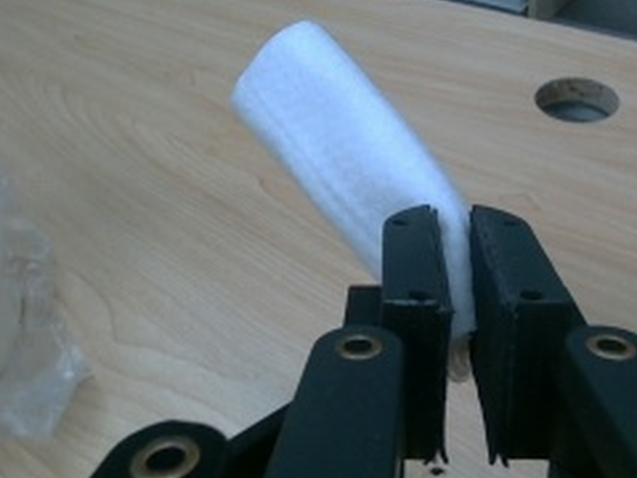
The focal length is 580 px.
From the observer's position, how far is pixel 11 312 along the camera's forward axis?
260mm

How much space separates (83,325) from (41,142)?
165mm

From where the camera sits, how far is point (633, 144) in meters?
0.282

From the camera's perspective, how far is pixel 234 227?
298mm

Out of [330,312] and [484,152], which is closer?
[330,312]

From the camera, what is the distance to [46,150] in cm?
37.8

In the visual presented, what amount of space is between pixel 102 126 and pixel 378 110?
30.6 centimetres

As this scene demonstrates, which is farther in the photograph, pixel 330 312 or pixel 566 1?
pixel 566 1

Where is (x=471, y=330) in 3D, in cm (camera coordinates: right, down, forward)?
(2.6, 1.5, 9.4)

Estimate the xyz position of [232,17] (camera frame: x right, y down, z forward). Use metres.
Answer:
(-0.068, -0.180, 0.474)

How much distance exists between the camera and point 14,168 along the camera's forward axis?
0.369 metres

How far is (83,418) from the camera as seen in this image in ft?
0.783

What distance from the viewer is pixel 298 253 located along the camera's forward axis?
27.7 centimetres

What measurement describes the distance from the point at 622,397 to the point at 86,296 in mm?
265

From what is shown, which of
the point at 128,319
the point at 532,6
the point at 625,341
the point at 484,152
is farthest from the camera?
the point at 532,6

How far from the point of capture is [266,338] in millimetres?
247

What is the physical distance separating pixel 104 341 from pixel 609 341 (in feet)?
0.769

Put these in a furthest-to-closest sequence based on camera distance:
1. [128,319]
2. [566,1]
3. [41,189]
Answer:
[566,1], [41,189], [128,319]

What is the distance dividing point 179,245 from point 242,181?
50 millimetres

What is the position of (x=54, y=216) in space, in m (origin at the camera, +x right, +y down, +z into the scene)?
(-0.138, -0.013, 0.329)

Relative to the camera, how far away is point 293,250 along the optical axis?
10.95 inches

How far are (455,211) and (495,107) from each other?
239mm
